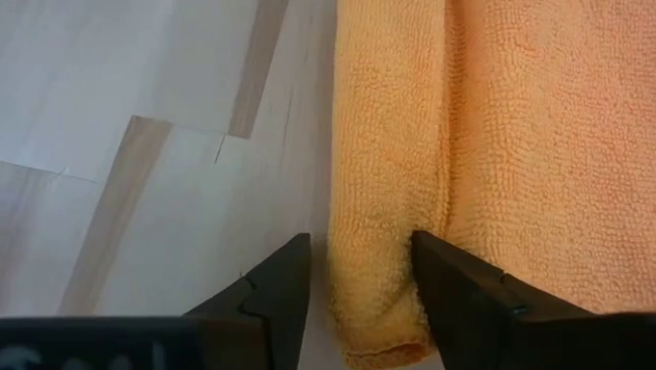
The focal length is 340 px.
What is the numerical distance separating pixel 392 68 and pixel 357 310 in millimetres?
77

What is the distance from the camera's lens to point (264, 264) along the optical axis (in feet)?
0.26

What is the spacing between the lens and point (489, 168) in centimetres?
10.6

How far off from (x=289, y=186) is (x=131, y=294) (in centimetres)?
5.7

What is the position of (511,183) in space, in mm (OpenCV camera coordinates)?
(57, 0, 104)

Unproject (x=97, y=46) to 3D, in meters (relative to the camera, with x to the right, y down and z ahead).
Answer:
(-0.081, -0.048, 0.117)

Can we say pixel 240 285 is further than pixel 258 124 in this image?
No

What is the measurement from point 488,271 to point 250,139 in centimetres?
8.0

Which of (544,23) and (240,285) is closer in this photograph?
(240,285)

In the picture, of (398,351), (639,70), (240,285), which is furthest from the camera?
(639,70)

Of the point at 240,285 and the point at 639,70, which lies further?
the point at 639,70

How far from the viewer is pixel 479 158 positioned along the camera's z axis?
0.354 feet

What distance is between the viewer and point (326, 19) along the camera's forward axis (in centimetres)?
12.4

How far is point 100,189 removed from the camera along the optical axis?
0.11 meters

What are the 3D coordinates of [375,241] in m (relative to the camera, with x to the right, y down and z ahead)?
(0.014, 0.017, 0.100)

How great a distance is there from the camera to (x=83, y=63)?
0.12 meters

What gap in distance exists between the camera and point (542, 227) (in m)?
0.10

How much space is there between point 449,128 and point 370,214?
0.04 m

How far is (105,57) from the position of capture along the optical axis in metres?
0.12

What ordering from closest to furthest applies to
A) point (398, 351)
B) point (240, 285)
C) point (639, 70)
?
point (240, 285) < point (398, 351) < point (639, 70)

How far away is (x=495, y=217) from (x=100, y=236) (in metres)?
0.12

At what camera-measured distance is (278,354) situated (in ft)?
0.21

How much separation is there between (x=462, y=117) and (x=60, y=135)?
0.13m
